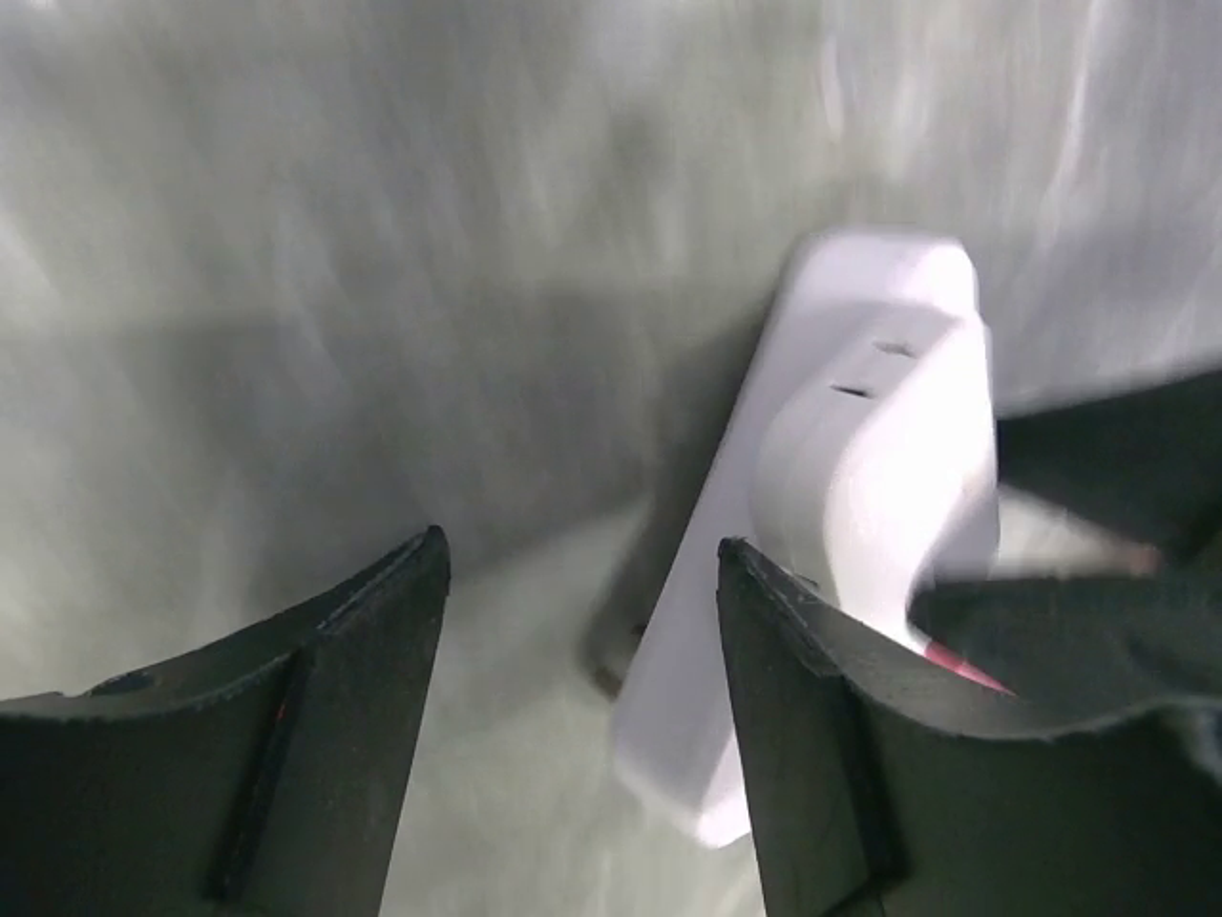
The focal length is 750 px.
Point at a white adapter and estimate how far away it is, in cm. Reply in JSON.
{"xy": [854, 457], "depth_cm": 12.0}
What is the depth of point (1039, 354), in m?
0.235
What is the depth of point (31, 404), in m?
0.108
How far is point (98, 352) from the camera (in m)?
0.109
